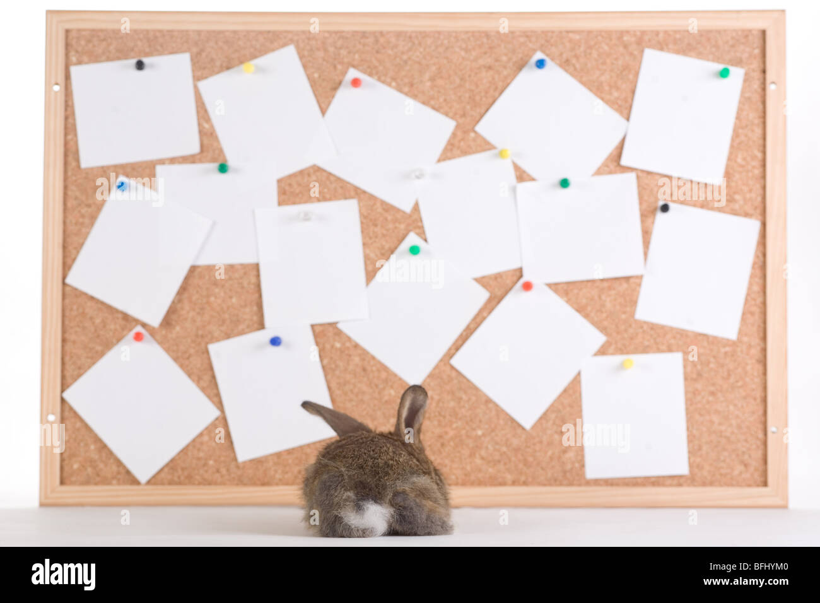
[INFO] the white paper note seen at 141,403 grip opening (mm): 89
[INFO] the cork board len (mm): 595
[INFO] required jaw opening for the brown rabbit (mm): 102
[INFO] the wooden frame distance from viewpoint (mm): 1030
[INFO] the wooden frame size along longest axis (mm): 628
